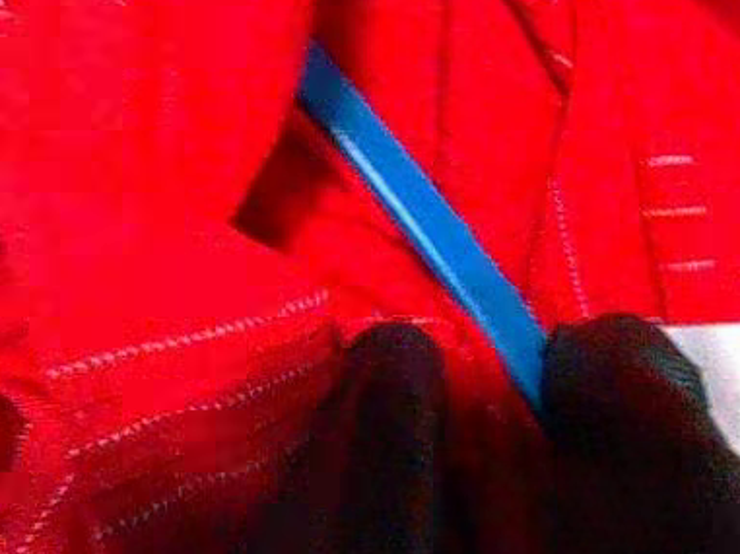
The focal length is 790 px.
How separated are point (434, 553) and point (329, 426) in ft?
0.055

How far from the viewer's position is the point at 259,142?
87 mm

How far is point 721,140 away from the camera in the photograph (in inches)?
3.95

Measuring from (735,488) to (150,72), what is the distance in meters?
0.068

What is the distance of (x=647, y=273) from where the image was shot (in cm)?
10.1

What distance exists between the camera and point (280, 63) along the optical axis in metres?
0.086

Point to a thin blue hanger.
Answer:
(416, 208)

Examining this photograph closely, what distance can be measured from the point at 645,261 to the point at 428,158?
0.032 metres

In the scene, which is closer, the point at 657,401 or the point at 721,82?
the point at 657,401

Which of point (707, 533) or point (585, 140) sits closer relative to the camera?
point (707, 533)

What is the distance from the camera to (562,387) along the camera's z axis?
84 millimetres

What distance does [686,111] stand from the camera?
102 mm

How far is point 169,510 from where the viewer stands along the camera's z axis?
78 millimetres

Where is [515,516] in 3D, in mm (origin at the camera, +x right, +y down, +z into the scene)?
(17, 27, 89)

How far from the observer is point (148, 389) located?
78mm

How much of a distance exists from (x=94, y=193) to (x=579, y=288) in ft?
0.182

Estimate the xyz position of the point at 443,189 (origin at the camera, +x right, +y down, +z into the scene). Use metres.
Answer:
(0.010, -0.011, 0.103)
